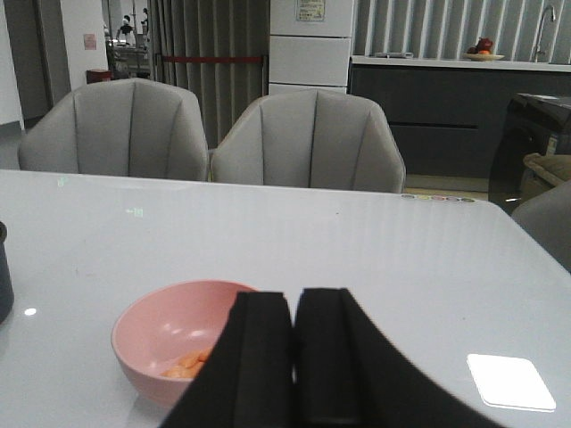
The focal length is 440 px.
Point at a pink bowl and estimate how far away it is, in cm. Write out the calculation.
Location: (179, 318)
Edges: (137, 300), (205, 347)
Size in the image = √((205 - 137)² + (347 - 300)²) = 83 px
True size ≈ 7.6 cm
Depth = focal length × true size / size in the image = 440 × 7.6 / 83 = 40.3 cm
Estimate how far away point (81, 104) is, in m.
1.179
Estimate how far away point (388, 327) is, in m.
0.461
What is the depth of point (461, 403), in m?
0.072
